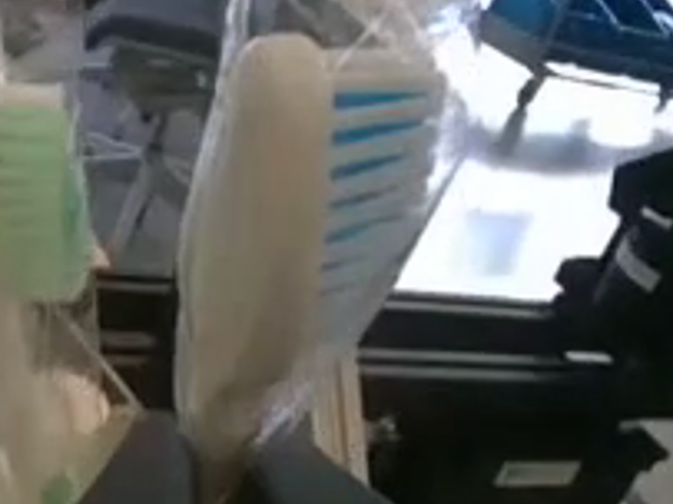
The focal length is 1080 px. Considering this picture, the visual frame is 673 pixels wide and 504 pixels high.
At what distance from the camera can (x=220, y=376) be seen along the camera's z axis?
0.10 meters

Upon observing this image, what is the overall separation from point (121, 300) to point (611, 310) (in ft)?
0.82

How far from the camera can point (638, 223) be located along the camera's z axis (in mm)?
540

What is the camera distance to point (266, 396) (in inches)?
3.83

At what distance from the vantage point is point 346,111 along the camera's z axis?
0.10m

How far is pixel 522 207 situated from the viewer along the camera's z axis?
345.5 centimetres

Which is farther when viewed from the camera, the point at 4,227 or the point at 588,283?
the point at 588,283

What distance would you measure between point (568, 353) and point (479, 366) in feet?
0.21

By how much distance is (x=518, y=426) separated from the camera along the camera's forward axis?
1.612ft

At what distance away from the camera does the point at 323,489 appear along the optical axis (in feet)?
0.28

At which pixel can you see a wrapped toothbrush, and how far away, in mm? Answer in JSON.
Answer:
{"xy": [283, 193], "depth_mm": 94}

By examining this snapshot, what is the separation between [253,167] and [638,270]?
469 mm

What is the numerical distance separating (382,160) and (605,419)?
1.450ft

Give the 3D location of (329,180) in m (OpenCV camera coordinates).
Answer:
(-0.001, -0.006, 0.095)

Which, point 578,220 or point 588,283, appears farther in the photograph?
point 578,220

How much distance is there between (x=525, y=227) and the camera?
130.99 inches

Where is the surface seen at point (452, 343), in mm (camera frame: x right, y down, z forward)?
(49, 41, 500)
